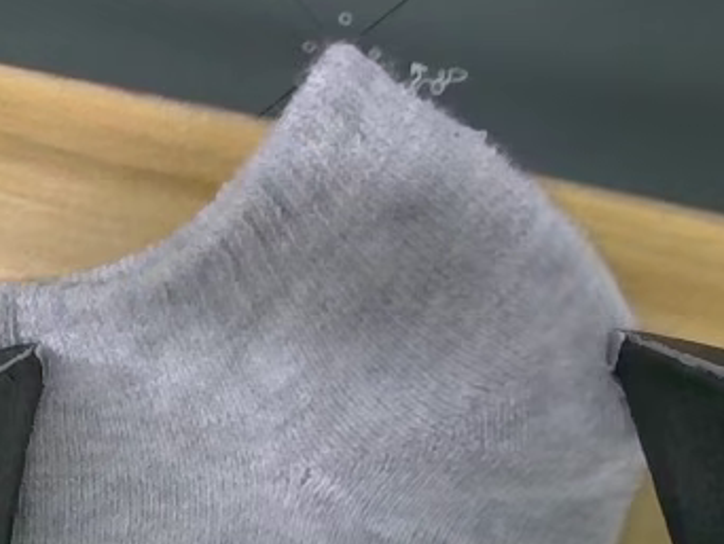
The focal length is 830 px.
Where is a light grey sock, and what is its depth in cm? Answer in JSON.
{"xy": [335, 451], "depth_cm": 9.8}
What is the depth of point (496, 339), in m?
0.098
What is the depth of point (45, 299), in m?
0.100
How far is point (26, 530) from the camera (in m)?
0.099
